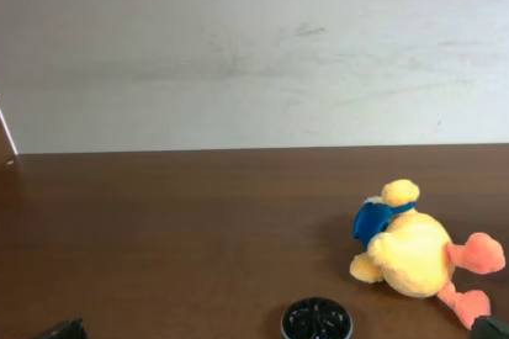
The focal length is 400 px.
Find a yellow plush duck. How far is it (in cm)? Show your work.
Position in the image: (412, 257)
Edges: (357, 218), (481, 273)
Apparent size = √((481 - 357)² + (273 - 218)²) = 136 px
Actual size ≈ 10.7 cm
Depth = focal length · actual size / apparent size = 400 · 10.7 / 136 = 31.5 cm
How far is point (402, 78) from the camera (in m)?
0.559
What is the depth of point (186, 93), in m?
0.601
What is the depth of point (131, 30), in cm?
56.3
